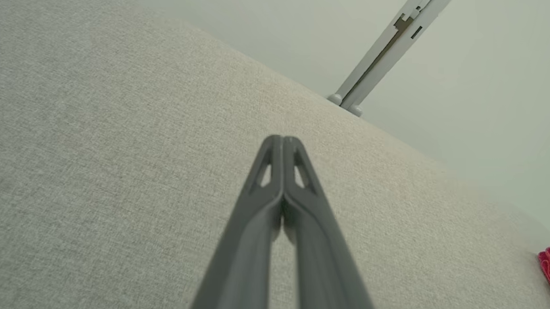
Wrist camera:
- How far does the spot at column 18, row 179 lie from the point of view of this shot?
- 184 mm
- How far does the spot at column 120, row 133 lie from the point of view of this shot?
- 239 mm
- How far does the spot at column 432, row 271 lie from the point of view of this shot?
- 320 mm
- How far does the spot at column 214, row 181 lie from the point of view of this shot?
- 254 mm
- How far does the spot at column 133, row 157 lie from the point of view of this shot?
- 231 mm
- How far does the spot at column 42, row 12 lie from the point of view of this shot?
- 289 mm
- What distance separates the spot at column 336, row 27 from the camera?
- 775 mm
